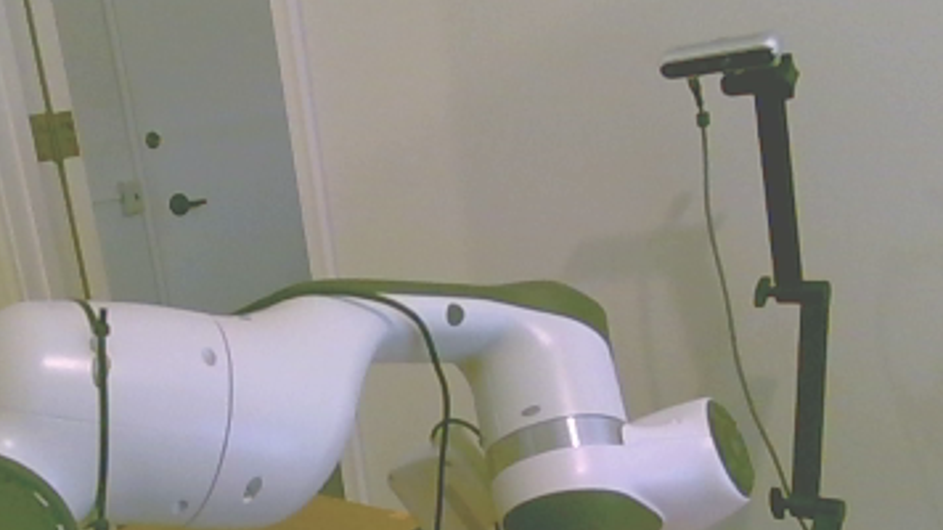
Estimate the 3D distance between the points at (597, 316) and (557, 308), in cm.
3.6
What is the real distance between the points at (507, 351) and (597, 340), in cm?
6.3
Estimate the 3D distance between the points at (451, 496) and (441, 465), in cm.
2.9
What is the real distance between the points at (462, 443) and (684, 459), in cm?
18.6
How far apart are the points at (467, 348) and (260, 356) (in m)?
0.203
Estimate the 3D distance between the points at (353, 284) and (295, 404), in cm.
11.6
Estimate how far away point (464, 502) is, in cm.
79.0
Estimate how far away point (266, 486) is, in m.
0.486
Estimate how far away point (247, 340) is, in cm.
49.4
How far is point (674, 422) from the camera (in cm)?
66.0
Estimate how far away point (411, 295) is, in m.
0.612
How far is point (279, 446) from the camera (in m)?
0.484
